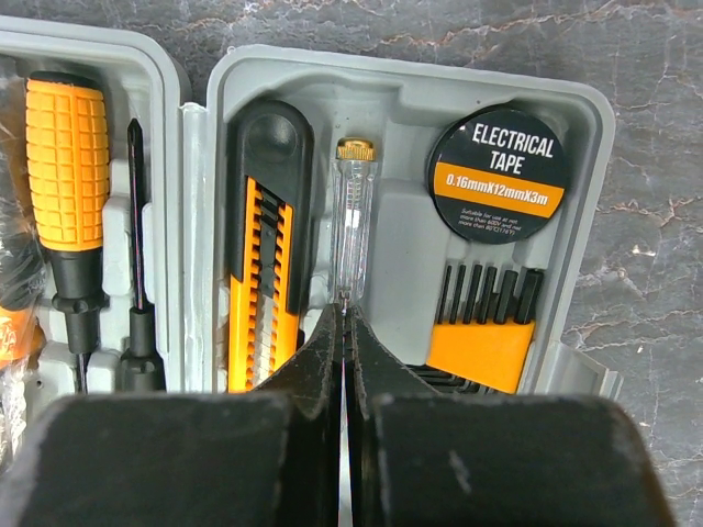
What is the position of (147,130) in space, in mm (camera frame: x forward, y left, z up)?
(141, 67, 45)

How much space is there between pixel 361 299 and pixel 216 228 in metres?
0.05

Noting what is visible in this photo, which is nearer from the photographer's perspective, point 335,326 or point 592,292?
point 335,326

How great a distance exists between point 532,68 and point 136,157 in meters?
0.13

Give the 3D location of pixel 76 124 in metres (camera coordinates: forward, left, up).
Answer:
(0.131, 0.084, 0.043)

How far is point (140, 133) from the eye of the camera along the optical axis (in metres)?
0.14

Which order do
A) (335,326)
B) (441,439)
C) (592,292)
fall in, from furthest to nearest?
(592,292)
(335,326)
(441,439)

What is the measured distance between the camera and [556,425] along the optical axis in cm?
3.3

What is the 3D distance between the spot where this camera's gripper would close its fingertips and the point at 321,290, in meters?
0.01

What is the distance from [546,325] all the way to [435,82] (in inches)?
3.61

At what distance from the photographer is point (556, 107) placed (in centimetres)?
13.6

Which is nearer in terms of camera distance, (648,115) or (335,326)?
(335,326)

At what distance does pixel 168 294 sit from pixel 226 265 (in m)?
0.02

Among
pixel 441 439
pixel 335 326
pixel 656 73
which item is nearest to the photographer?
pixel 441 439

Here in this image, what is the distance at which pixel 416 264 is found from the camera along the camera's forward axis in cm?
14.5

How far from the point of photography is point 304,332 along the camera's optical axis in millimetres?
156

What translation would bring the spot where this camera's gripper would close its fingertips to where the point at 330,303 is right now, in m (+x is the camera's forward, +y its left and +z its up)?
(-0.003, 0.005, 0.004)

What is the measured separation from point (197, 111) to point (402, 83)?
62 mm

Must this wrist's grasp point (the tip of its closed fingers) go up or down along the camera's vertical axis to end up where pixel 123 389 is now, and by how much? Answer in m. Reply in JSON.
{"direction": "down", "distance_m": 0.030}

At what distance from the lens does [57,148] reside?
13.1cm

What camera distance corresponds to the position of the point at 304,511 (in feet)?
0.16

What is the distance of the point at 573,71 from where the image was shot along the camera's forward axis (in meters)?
0.14

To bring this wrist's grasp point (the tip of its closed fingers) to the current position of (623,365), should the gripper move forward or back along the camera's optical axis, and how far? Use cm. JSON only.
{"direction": "forward", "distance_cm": 2.6}

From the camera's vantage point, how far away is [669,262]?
0.530 ft

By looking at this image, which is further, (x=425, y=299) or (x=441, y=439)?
(x=425, y=299)

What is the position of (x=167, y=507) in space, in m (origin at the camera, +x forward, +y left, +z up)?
(0.030, 0.013, -0.017)

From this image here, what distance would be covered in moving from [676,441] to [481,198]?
14.8cm
